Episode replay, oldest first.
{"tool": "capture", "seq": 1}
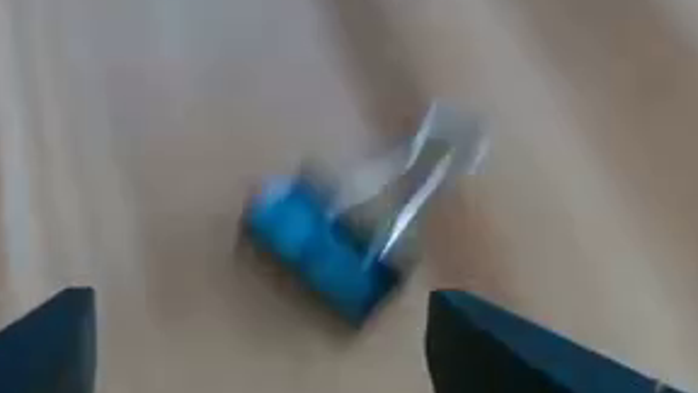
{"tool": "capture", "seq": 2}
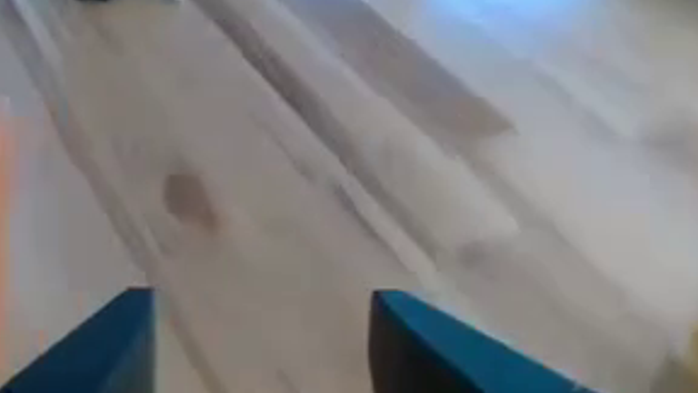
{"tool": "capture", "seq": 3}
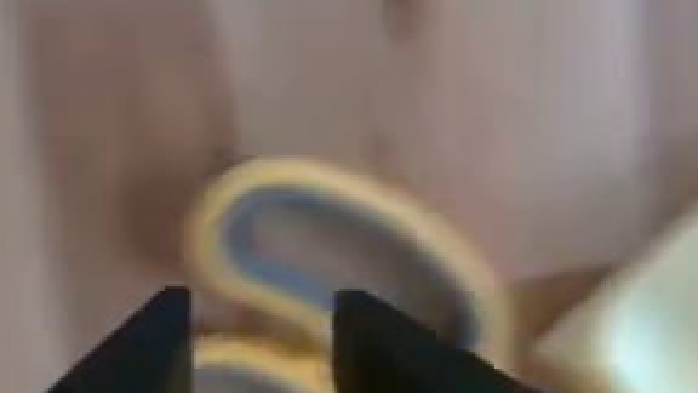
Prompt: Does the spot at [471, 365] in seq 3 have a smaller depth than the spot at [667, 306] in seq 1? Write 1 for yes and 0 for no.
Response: 1

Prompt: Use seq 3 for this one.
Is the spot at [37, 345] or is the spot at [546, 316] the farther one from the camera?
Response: the spot at [546, 316]

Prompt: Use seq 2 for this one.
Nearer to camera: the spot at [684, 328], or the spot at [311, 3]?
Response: the spot at [684, 328]

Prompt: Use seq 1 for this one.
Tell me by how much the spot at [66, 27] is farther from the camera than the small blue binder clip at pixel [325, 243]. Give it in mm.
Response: about 30 mm

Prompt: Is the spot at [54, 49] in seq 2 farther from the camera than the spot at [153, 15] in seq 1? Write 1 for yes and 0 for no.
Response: 1

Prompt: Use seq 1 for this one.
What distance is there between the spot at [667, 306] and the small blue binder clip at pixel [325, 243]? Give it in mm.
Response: about 68 mm

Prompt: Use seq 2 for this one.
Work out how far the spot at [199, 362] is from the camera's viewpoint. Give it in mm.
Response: about 226 mm

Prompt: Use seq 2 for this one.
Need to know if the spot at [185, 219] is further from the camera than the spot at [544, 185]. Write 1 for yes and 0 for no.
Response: 0

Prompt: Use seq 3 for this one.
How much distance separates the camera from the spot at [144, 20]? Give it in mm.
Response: about 153 mm

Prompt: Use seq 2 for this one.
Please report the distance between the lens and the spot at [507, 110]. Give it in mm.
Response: about 366 mm

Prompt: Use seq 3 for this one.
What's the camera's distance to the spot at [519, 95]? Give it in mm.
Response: about 173 mm

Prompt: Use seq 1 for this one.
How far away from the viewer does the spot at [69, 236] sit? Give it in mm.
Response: about 168 mm

